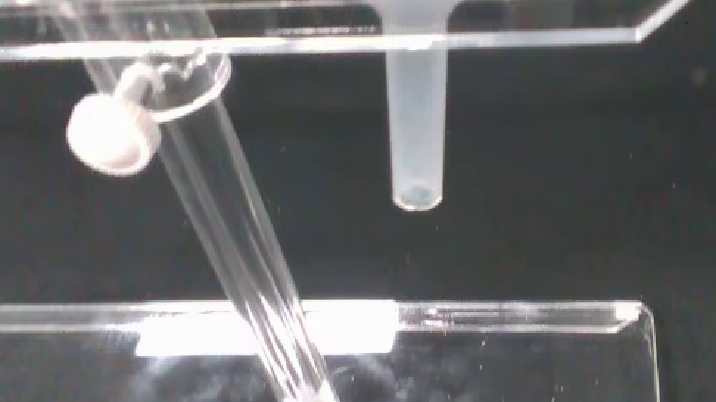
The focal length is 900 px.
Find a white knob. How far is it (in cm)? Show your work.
Location: (112, 134)
Opposite edges: (101, 173), (125, 99)
Size in pixels = sqrt((125 - 101)^2 + (173 - 99)^2) = 78 px
Actual size: about 1.3 cm
Distance from the camera = focal length * actual size / size in pixels = 900 * 1.3 / 78 = 15.0 cm
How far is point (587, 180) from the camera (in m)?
0.34
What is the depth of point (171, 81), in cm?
15.3
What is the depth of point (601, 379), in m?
0.27
